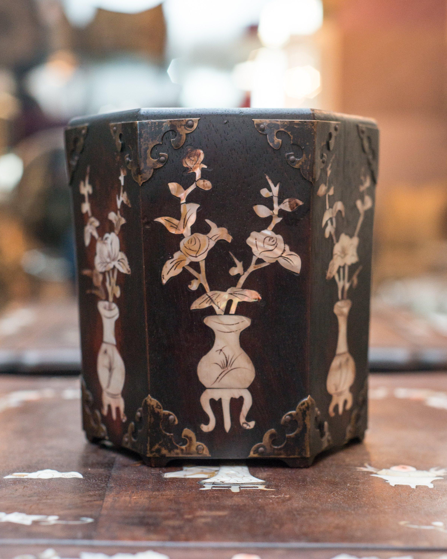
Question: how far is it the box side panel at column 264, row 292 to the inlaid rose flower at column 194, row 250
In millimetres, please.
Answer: 37 mm

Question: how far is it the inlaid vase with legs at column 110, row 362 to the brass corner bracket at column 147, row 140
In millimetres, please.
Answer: 108 mm

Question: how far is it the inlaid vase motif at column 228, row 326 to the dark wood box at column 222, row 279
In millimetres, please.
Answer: 22 mm

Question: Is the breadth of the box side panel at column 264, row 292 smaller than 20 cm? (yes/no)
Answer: yes

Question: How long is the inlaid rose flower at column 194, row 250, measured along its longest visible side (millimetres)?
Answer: 35 mm

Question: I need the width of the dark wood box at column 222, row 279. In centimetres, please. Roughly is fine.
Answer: 16 cm

